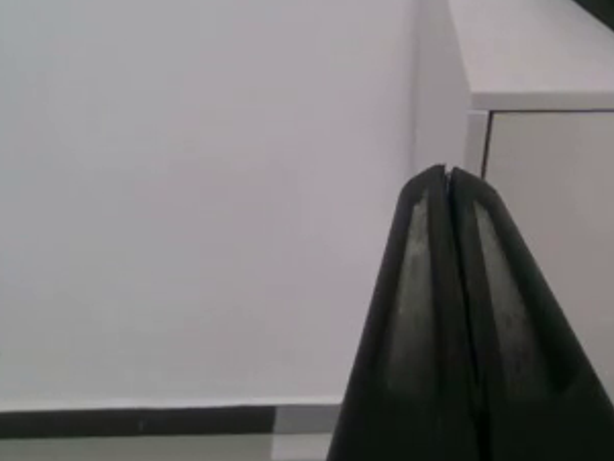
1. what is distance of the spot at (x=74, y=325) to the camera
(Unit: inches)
Somewhere near 29.2 inches.
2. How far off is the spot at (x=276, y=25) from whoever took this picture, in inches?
Close to 19.9 inches.
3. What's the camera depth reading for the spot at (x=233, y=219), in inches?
24.8 inches.
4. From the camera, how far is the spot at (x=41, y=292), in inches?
Maybe 27.9 inches.
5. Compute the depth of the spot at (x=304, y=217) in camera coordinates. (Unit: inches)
Around 24.5 inches.
